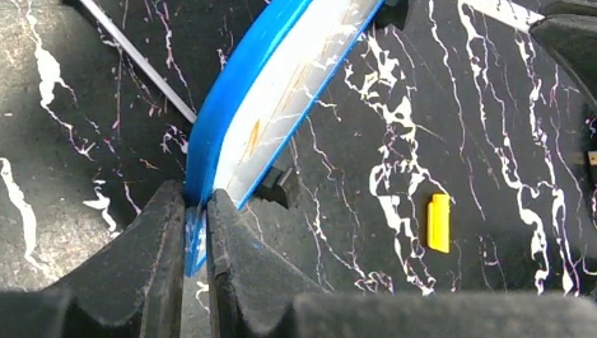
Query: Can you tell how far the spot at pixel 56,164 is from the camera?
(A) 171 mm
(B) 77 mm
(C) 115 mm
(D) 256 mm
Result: D
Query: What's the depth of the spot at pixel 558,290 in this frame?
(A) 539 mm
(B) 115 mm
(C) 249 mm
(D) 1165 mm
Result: A
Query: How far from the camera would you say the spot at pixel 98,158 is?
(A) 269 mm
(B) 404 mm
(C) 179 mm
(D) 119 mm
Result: A
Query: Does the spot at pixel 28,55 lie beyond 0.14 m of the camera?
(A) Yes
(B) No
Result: A
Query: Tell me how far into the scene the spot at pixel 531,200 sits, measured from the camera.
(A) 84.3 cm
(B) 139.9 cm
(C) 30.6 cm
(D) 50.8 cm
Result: D
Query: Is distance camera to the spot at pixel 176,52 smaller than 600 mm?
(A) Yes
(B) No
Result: A
